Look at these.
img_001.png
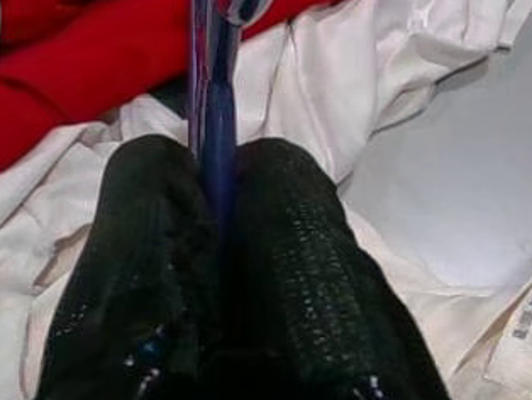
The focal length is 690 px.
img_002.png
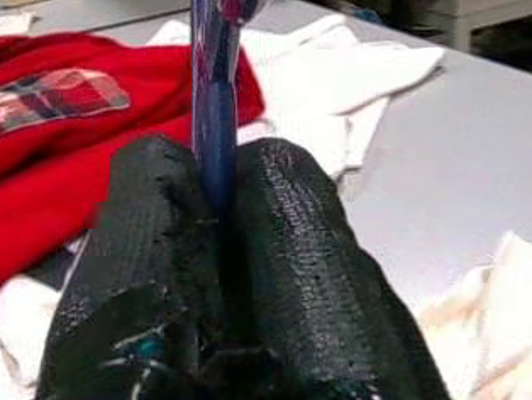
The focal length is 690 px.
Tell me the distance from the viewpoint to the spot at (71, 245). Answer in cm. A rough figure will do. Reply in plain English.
33 cm, roughly.

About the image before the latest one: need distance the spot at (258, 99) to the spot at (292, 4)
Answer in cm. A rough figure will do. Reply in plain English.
I'd say 7 cm.

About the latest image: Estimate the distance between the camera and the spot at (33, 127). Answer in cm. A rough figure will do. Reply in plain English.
Estimated at 35 cm.

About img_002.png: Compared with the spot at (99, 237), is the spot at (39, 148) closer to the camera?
Nope

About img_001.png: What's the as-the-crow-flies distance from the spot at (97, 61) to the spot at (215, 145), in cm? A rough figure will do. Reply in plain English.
That's roughly 20 cm.

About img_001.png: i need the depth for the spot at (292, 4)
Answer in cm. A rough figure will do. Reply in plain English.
That's 33 cm.

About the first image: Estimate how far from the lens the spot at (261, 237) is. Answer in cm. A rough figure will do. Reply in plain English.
Roughly 7 cm from the viewpoint.

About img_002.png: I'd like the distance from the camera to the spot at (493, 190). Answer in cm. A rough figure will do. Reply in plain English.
The camera is 41 cm from the spot at (493, 190).

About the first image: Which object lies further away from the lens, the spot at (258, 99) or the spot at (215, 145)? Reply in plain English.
The spot at (258, 99) is farther.

